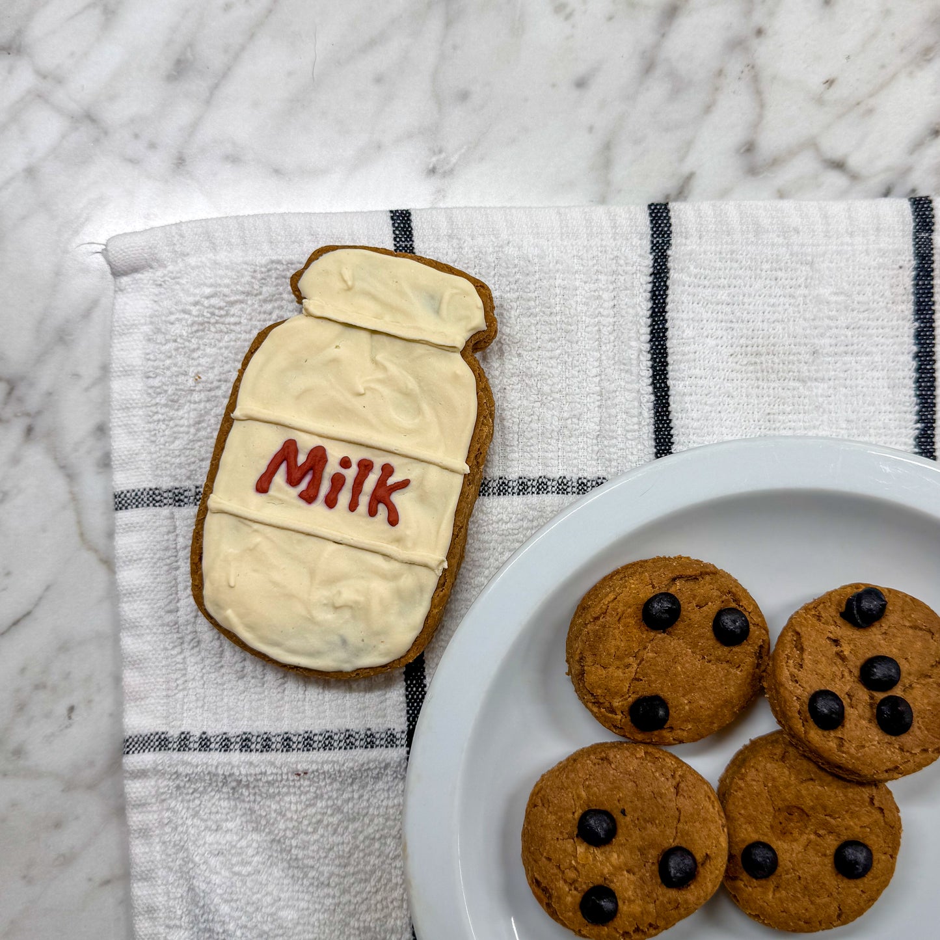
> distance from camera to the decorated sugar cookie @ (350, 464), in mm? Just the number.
295
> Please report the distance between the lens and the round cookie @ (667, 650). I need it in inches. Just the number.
10.8
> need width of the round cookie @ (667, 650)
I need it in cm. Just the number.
5.2
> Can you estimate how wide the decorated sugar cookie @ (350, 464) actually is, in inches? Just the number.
2.8
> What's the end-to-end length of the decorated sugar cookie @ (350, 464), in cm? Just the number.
11.8
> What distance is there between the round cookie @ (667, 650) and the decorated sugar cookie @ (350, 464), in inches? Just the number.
3.9
